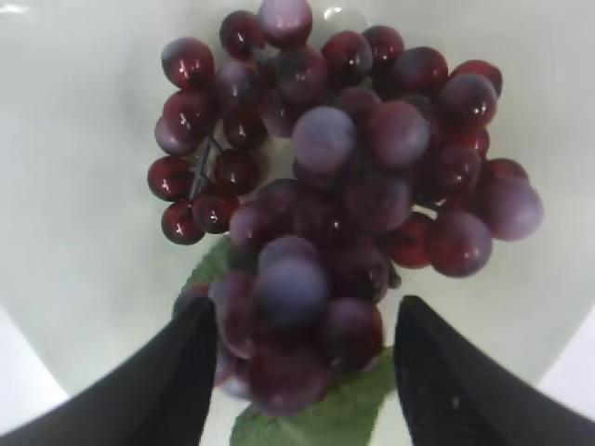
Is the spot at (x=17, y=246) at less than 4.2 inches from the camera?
Nope.

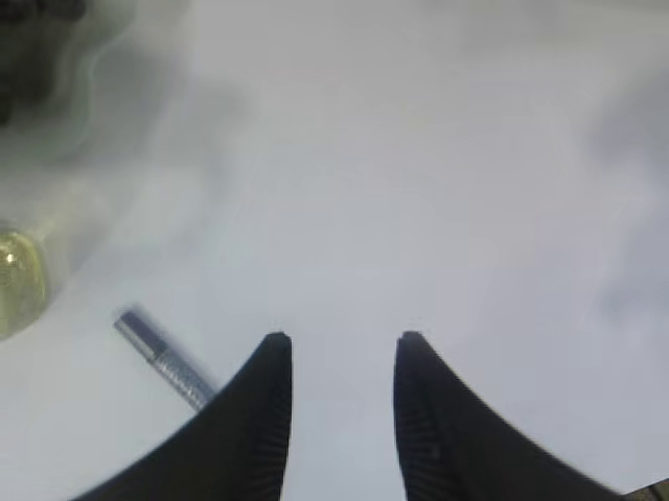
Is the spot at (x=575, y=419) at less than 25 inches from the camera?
Yep.

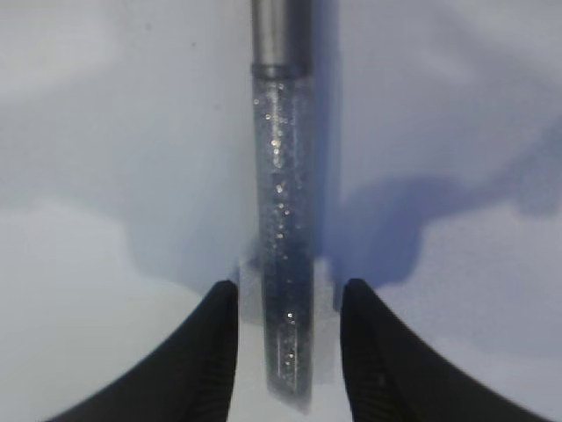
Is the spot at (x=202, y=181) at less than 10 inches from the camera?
Yep.

